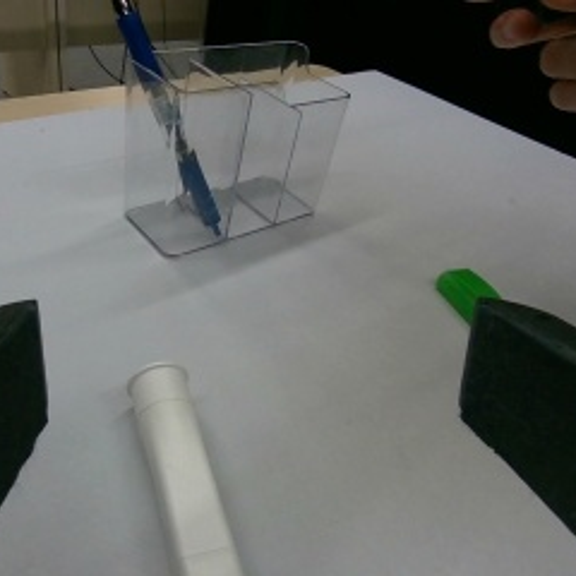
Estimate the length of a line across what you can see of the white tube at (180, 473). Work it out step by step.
Actual span ≈ 2.1 cm
Opposite edges: (154, 481), (210, 466)
Span in the image = √((210 - 154)² + (481 - 466)²) = 58 px
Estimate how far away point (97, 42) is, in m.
1.672
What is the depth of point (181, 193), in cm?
28.7
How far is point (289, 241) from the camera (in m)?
0.347
